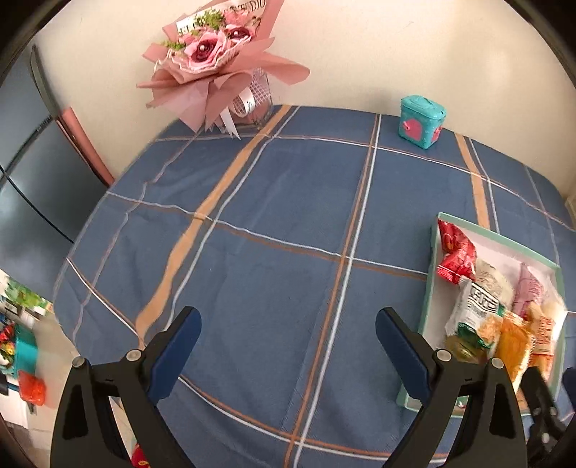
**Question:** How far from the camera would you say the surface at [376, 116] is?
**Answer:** I'd say 40.8 cm.

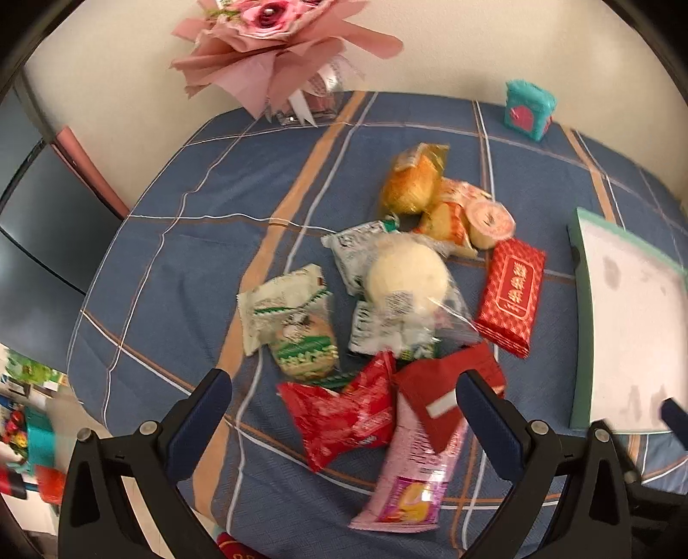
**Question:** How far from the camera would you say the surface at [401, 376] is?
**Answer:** I'd say 16.0 cm.

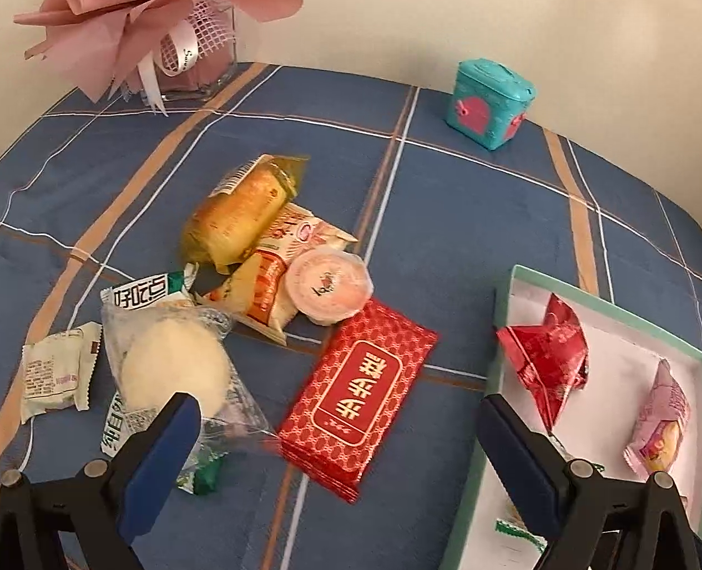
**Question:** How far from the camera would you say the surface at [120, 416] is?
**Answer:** I'd say 14.6 cm.

